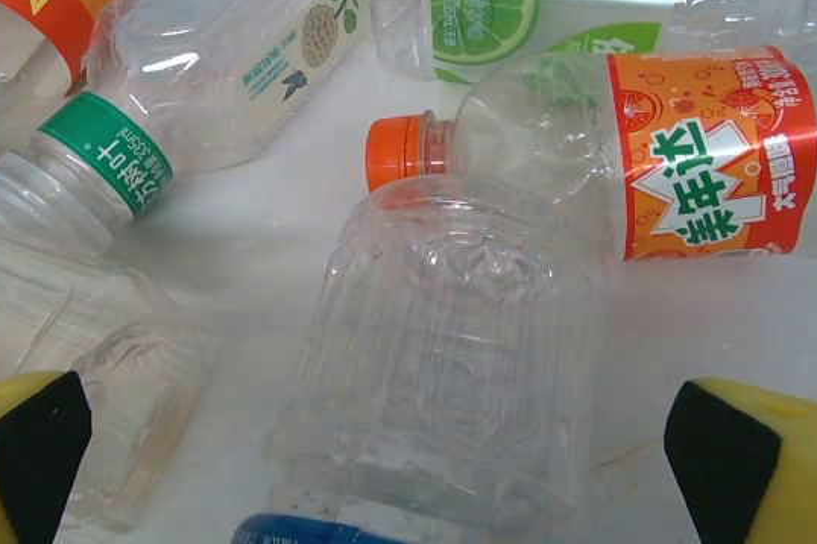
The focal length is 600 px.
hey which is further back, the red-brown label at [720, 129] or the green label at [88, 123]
The green label.
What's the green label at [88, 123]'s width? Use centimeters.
Approx. 1.8 cm.
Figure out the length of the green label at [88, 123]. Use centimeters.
Approx. 3.8 cm.
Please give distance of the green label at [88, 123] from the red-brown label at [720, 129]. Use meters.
Approx. 0.171 m.
